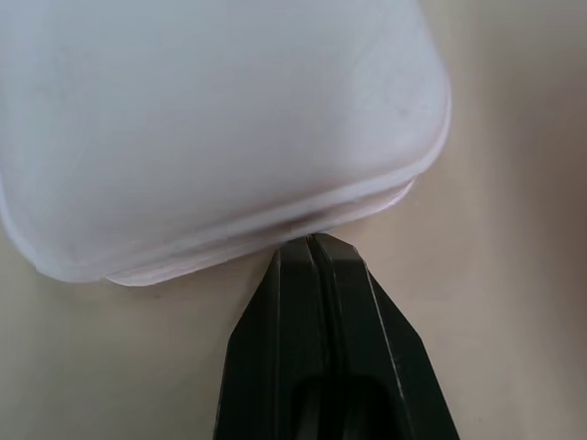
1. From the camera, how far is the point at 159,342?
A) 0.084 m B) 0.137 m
A
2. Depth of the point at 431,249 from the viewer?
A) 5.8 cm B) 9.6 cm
B
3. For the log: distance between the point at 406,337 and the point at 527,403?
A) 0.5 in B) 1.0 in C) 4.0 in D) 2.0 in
D
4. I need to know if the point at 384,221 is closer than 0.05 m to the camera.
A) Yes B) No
B
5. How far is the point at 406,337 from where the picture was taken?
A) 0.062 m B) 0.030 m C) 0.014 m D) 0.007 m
A
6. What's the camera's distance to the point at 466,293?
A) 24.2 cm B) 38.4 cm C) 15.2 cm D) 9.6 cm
D
